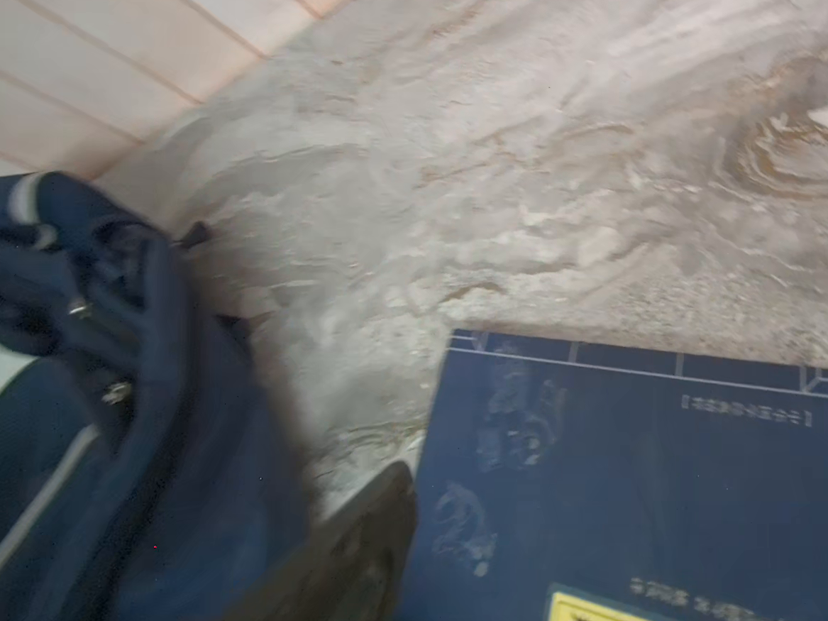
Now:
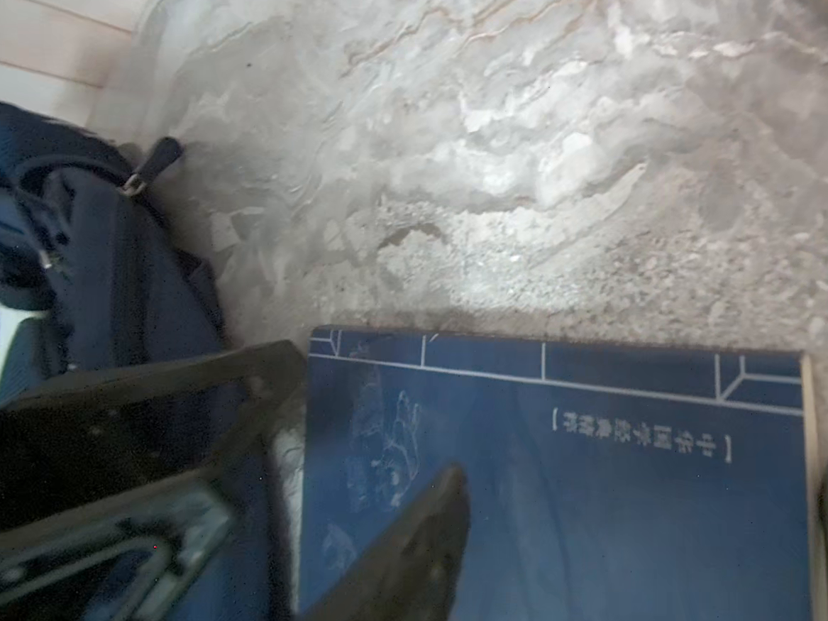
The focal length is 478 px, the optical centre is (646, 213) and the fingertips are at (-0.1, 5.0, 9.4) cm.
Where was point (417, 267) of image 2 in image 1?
[477, 311]
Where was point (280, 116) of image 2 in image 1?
[346, 212]
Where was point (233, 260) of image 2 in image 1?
[268, 324]
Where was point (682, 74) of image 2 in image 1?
[668, 199]
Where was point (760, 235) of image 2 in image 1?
[711, 276]
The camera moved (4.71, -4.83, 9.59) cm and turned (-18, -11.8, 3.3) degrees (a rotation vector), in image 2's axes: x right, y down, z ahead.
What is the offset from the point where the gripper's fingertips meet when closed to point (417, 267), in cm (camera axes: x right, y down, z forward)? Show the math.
In image 1: (477, 311)
Lens distortion: small
With the camera's turn undone = (477, 311) rotated by (18, 11.8, -3.3) degrees = (585, 164)
Disparity in x = 585 - 417 = 168 px
Pixels from centre = 585 - 646 = -61 px
Depth = (focal length · move right - pixels from centre · move ahead) / disparity = (478 · 4.71 - (-61) · 9.59) / 168 = (2251.38 - (-584.99)) / 168 = 2836.37 / 168 = 16.9 cm
Right of the camera = (x - centre x) · depth / focal length = (417 - 646) · 16.9 / 478 = -8.1 cm
Down from the camera = (y - centre y) · depth / focal length = (267 - 213) · 16.9 / 478 = 1.9 cm
Offset = (right, down, depth) - fingertips = (-8.1, 1.9, 16.9) - (-0.1, 5.0, 9.4) = (-8.0, -3.1, 7.5) cm
Would the fingertips close on that exact spot? no
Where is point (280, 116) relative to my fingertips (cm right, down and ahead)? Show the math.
In image 1: (346, 212)
Lens distortion: small
With the camera's turn undone = (346, 212) rotated by (18, 11.8, -3.3) degrees = (456, 78)
Disparity in x = 456 - 280 = 176 px
Pixels from centre = 456 - 646 = -190 px
Depth = (focal length · move right - pixels from centre · move ahead) / disparity = (478 · 4.71 - (-190) · 9.59) / 176 = (2251.38 - (-1822.1)) / 176 = 4073.48 / 176 = 23.1 cm
Right of the camera ≈ -17.6 cm
Down from the camera ≈ -4.4 cm
Offset = (right, down, depth) - fingertips = (-17.6, -4.4, 23.1) - (-0.1, 5.0, 9.4) = (-17.5, -9.4, 13.7) cm
Would the fingertips close on that exact spot? no
